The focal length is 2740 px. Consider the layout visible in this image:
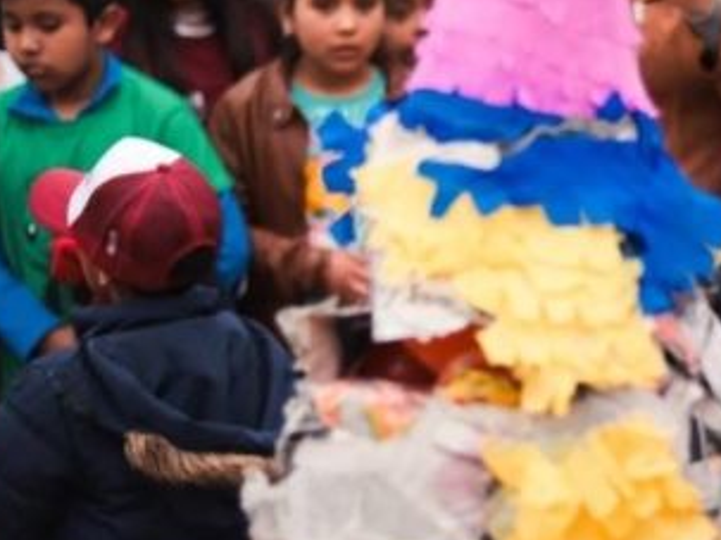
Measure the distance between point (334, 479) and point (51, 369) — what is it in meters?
1.71

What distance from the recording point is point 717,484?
2730mm

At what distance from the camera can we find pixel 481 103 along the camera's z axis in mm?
2677

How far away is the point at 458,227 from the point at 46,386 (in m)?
1.72

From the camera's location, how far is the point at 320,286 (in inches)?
214

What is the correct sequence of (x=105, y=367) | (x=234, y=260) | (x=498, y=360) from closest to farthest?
(x=498, y=360) → (x=105, y=367) → (x=234, y=260)

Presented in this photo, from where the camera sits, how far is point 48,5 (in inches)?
220

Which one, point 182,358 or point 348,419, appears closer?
point 348,419

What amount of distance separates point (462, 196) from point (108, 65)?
3.09 metres

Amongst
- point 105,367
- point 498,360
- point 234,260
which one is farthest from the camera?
point 234,260

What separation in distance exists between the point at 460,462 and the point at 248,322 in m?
1.93

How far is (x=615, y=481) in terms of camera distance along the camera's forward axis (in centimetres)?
262

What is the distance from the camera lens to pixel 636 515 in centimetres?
263

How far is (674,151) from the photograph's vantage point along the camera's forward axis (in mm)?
5899

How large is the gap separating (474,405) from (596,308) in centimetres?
15

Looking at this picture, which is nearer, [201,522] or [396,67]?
[201,522]

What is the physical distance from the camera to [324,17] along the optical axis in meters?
5.74

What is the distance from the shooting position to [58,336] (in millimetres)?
5575

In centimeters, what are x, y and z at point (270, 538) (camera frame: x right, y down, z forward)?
(-9, 27, 272)

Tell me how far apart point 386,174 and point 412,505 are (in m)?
0.35

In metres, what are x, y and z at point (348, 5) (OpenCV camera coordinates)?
(-0.02, -0.55, 5.75)

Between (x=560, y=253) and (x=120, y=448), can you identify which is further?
(x=120, y=448)

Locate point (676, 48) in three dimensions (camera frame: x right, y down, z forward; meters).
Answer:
(0.67, -0.47, 5.81)
